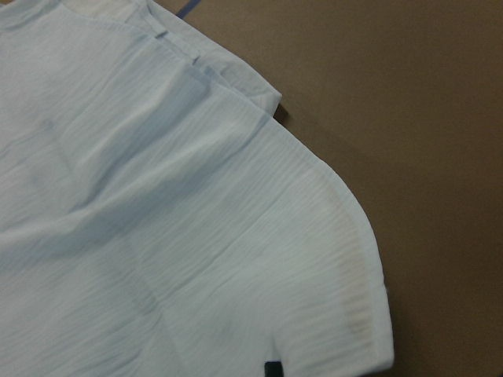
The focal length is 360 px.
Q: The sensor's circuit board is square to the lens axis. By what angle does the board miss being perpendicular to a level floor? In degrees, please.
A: roughly 69 deg
